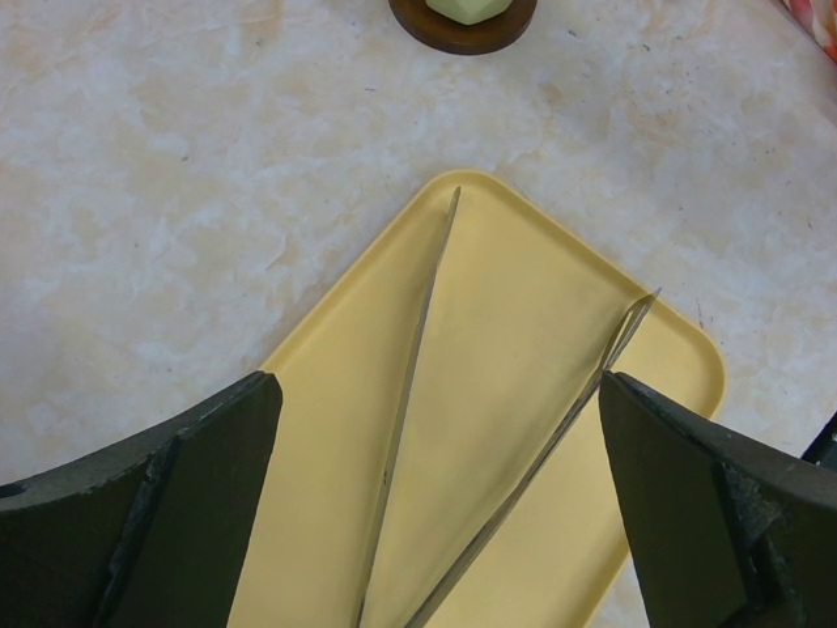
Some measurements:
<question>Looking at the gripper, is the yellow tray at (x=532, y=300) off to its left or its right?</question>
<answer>Right for the yellow tray.</answer>
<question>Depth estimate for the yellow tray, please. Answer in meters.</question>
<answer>It's roughly 0.347 meters from the lens.</answer>
